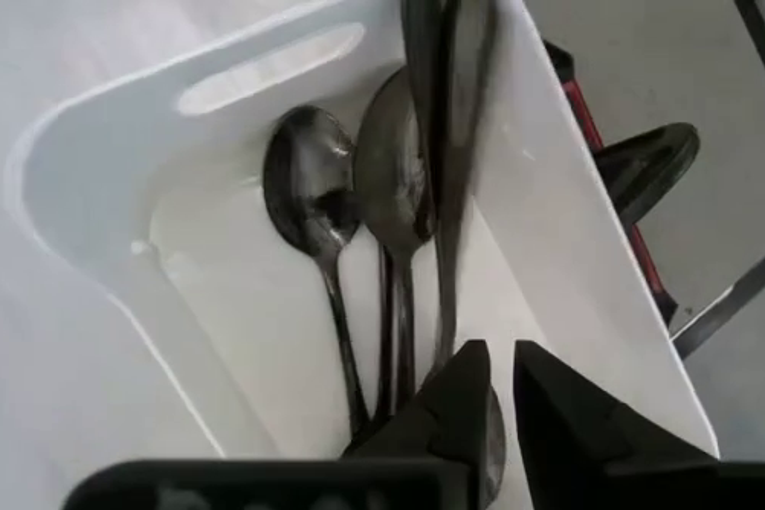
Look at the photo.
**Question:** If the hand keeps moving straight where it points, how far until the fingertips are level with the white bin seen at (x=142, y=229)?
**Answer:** About 7.8 cm

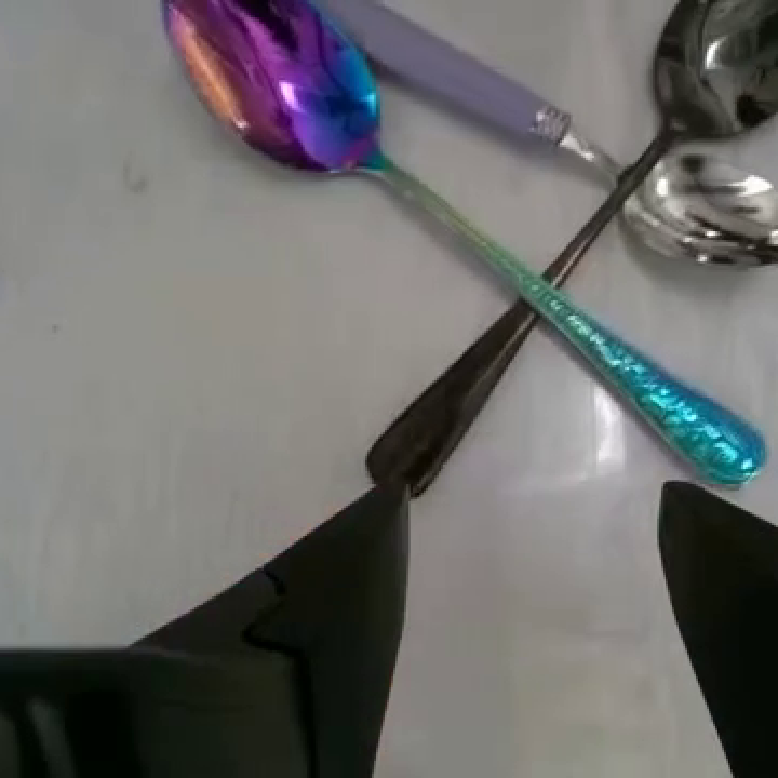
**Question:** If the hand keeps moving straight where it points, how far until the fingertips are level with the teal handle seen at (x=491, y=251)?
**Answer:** About 10.2 cm

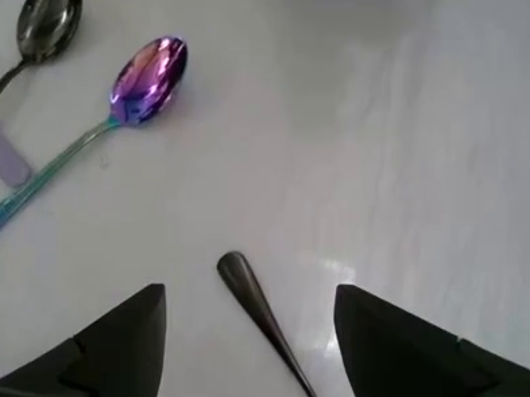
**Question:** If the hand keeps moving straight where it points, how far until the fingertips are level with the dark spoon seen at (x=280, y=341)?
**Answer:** About 11.9 cm

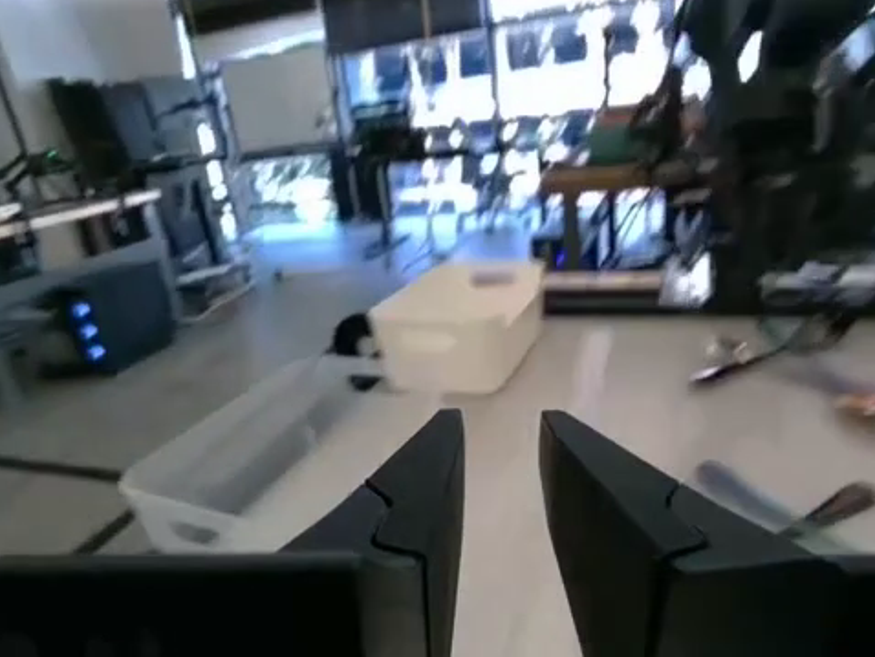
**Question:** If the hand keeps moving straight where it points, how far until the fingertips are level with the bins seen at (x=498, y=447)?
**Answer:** About 33.5 cm

